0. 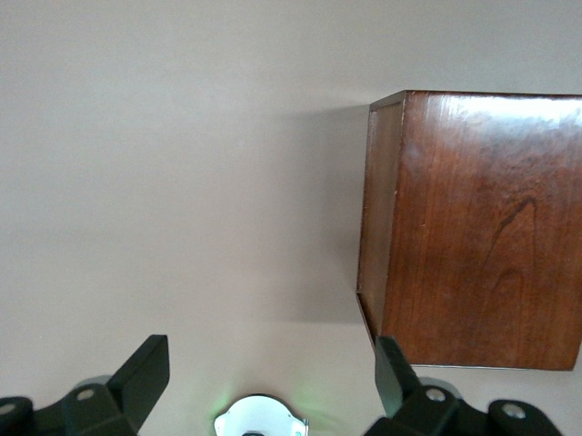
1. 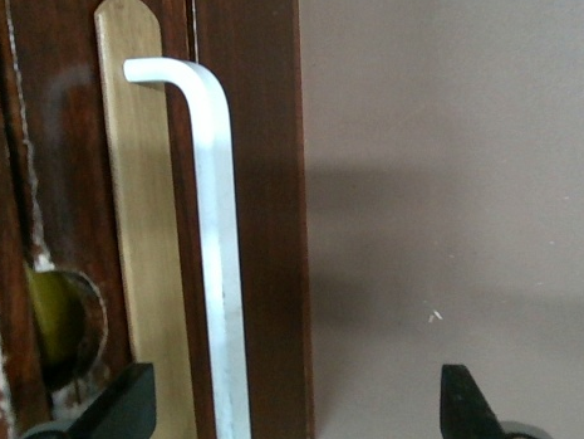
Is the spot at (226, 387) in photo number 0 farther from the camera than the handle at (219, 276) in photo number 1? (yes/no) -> Yes.
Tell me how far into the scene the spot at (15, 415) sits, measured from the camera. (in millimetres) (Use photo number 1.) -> 140 mm.
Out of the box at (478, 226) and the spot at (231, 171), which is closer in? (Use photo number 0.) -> The box at (478, 226).
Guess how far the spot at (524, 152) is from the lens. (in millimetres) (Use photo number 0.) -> 393 mm.
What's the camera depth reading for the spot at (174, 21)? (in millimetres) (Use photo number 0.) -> 563 mm.
